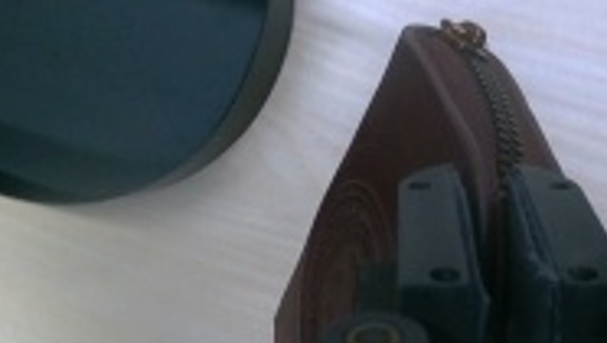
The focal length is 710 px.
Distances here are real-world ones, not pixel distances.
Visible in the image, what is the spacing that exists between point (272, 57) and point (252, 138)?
3.3 centimetres

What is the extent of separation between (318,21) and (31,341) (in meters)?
0.17

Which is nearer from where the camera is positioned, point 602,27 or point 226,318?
point 602,27

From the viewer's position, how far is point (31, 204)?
291mm

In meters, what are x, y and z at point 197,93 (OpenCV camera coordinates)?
(-0.038, -0.029, 0.272)

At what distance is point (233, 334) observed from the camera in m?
0.27

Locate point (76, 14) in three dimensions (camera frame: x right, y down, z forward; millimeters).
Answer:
(-83, -58, 282)

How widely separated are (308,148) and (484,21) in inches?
3.10

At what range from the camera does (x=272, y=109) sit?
0.27 m

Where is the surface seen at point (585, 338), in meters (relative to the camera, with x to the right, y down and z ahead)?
(0.031, 0.018, 0.073)

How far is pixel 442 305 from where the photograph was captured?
7.6 cm

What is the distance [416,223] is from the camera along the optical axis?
0.09m

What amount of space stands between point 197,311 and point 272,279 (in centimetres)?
3.2

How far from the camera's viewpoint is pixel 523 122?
6.08 inches

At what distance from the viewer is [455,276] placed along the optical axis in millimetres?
78

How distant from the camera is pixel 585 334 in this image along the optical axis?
7.3 centimetres

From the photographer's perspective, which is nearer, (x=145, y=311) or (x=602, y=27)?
(x=602, y=27)

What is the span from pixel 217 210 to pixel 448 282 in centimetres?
20.3

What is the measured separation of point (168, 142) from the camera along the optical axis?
0.904ft

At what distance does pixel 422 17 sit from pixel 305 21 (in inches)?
1.69
